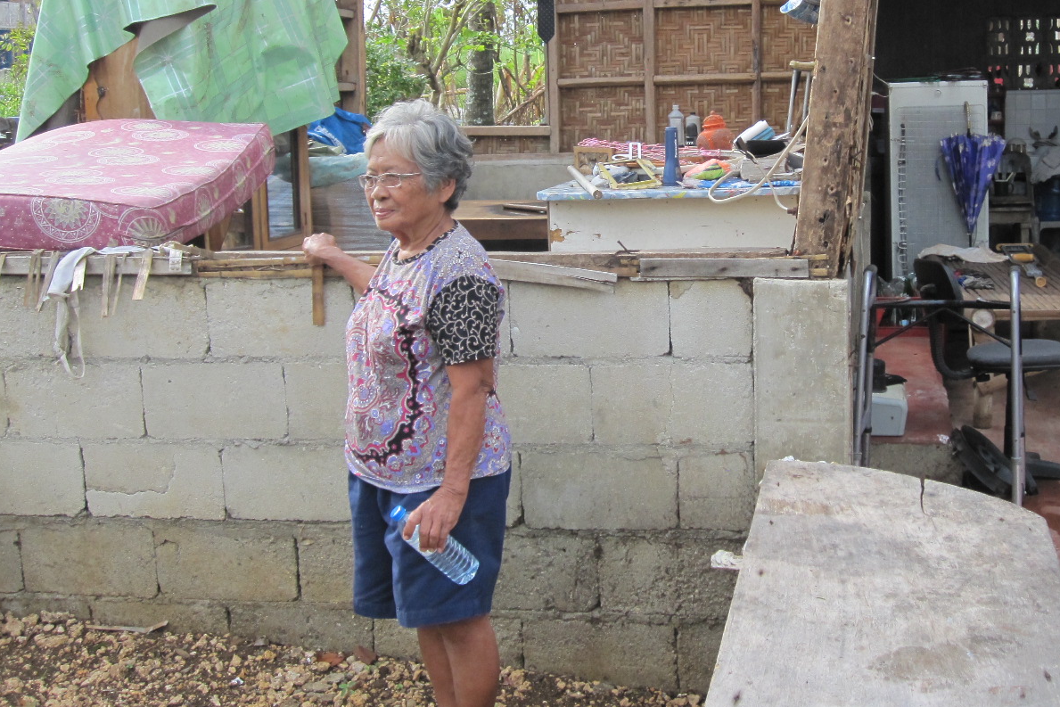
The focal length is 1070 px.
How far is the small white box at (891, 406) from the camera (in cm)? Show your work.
Endpoints: (889, 385), (889, 436)
Physical size: about 23.3 cm
Size in pixels = 436 - 385 = 51 px
Depth = focal length * physical size / size in pixels = 1070 * 23.3 / 51 = 488.8 cm
